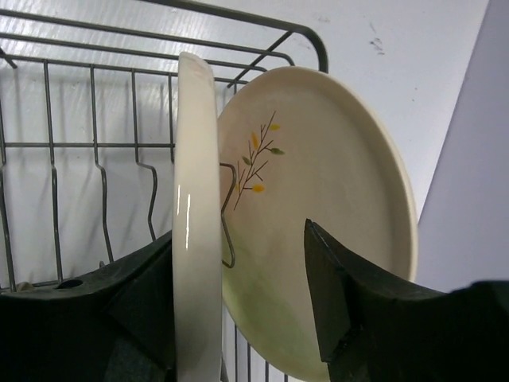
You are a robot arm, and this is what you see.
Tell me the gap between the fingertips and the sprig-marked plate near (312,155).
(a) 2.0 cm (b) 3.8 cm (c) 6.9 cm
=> (c) 6.9 cm
